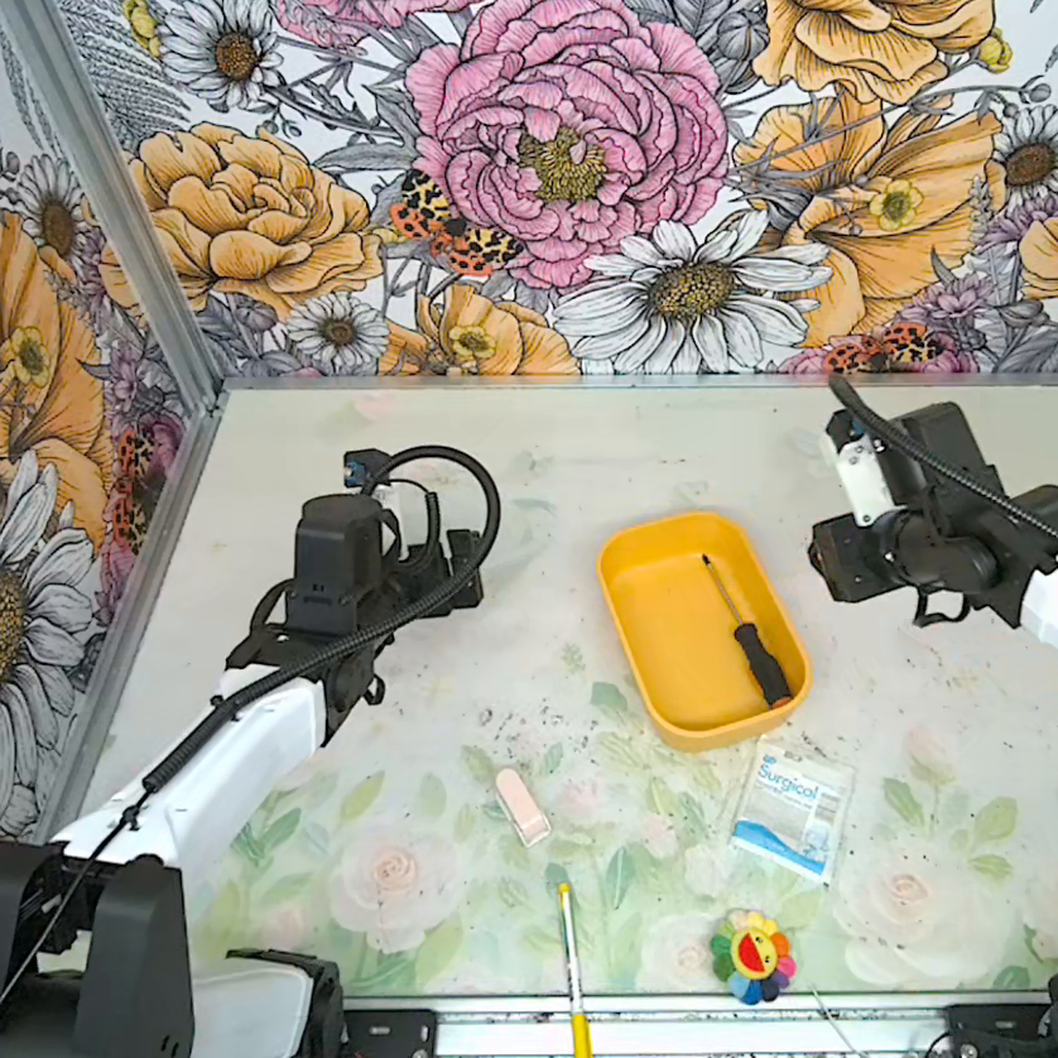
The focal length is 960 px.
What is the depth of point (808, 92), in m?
0.98
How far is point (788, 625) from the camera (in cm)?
94.1
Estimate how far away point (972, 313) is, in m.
1.21
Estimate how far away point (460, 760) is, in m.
0.92
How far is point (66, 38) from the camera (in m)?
0.92
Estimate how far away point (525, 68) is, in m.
0.96
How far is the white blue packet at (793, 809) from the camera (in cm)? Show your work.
Edges: (779, 864), (807, 754)
Physical size ≈ 10.3 cm
Size in the image = √((807 − 779)² + (864 − 754)²) = 114 px
Depth = focal length × physical size / size in the image = 960 × 10.3 / 114 = 86.7 cm
